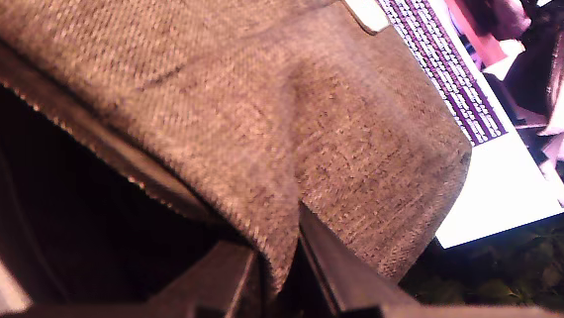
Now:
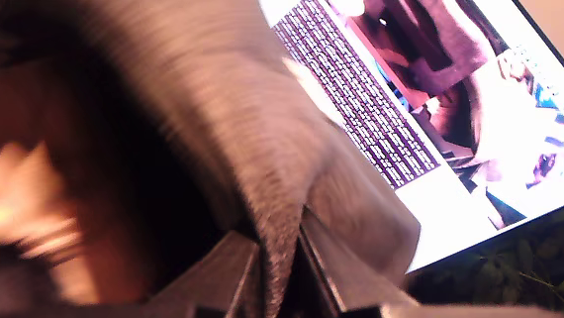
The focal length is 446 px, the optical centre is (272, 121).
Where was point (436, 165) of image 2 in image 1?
[503, 133]
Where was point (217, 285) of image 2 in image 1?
on the gripper
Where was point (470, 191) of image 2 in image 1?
[538, 164]
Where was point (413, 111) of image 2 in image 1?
[485, 70]
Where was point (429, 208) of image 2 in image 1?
[487, 179]
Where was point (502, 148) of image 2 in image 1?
out of view
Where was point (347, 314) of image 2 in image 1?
on the gripper
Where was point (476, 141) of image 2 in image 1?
[554, 108]
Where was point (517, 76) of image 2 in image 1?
out of view
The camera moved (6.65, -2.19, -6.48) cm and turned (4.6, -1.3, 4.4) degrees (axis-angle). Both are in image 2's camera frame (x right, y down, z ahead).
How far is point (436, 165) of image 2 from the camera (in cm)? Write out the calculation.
Match in image 1: (503, 133)
Lens distortion: small
Corrected for the turn = (503, 133) rotated by (-4.6, 1.3, -4.4) degrees = (519, 151)
Shift in x = 519 − 436 = 83 px
Pixels from centre = 519 − 272 = 247 px
Depth = (focal length × move right − pixels from centre × move ahead) / shift = (446 × 6.65 − 247 × (-6.48)) / 83 = (2965.9 − (-1600.56)) / 83 = 4566.46 / 83 = 55.0 cm
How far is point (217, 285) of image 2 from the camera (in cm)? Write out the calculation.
Match in image 1: it moves with the camera, so can't triangulate
Depth by eye ≈ 8.4 cm
